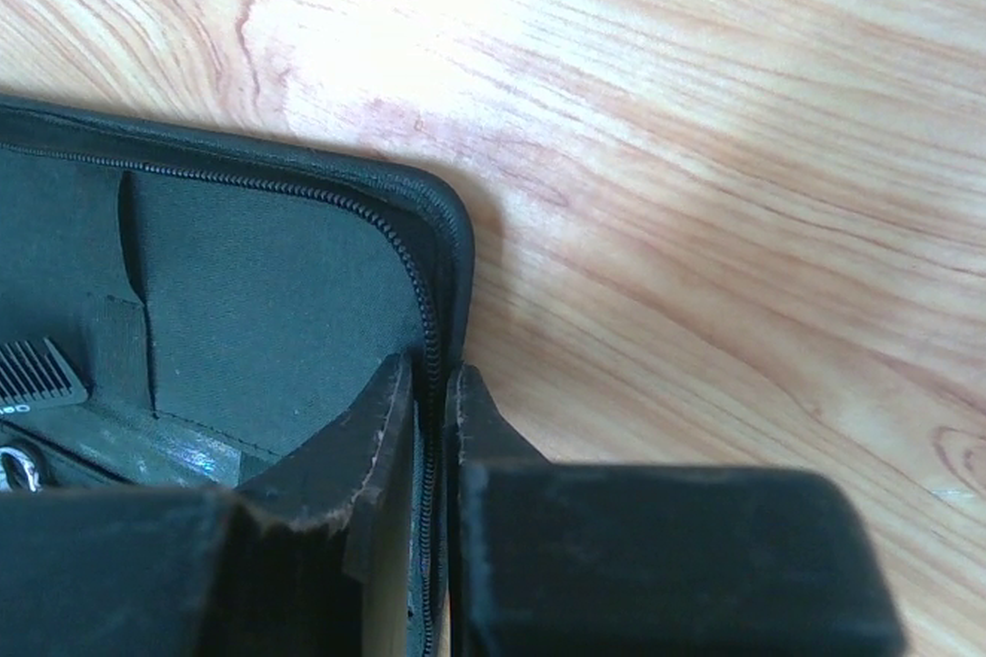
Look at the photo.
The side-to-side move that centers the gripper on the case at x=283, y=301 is 3.9 cm left.
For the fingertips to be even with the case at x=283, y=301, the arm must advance 2.0 cm.
